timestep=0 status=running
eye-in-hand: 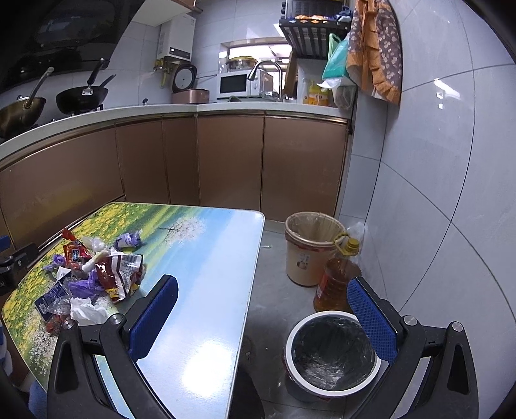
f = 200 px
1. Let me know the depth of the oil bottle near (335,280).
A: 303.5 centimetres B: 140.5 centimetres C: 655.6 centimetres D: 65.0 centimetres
D
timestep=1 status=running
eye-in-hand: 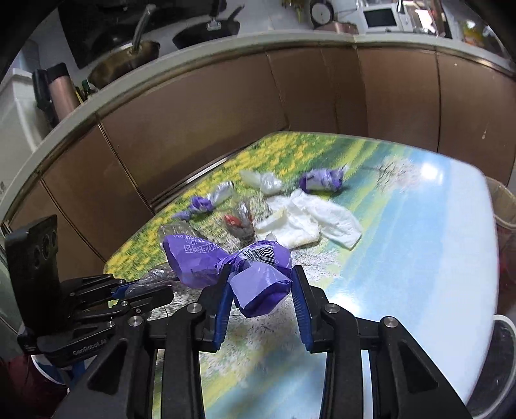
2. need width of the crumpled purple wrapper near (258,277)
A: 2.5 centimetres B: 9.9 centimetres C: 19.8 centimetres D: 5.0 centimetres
A
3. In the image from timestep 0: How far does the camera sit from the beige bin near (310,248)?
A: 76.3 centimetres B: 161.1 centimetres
A
